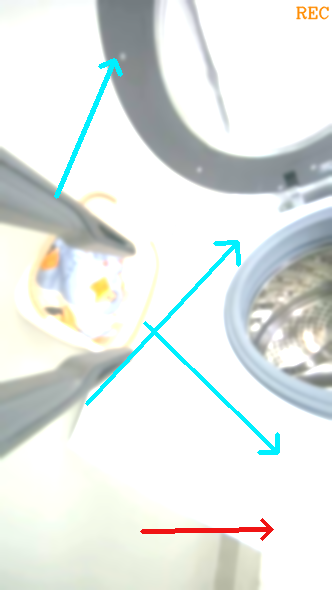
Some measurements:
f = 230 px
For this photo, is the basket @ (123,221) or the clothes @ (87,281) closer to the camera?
The clothes.
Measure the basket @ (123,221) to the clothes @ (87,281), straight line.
18 centimeters.
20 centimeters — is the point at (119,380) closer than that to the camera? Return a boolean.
False
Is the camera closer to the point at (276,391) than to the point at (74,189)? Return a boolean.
True
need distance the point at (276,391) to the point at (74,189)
59 centimeters.
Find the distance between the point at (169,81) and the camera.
34 centimeters.
